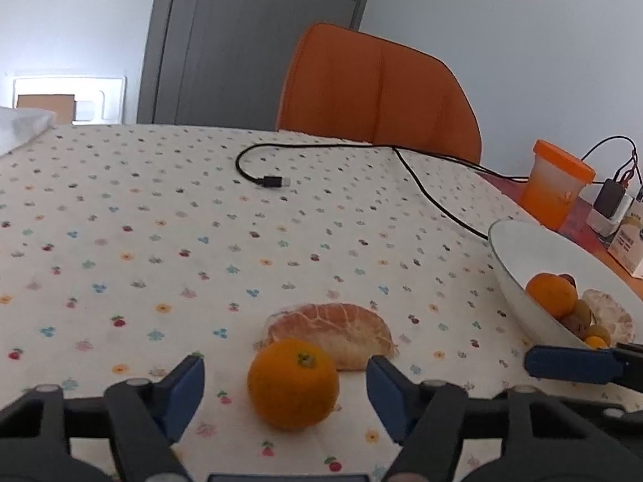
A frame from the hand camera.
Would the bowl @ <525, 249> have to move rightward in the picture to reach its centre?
no
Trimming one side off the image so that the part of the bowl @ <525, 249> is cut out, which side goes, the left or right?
right
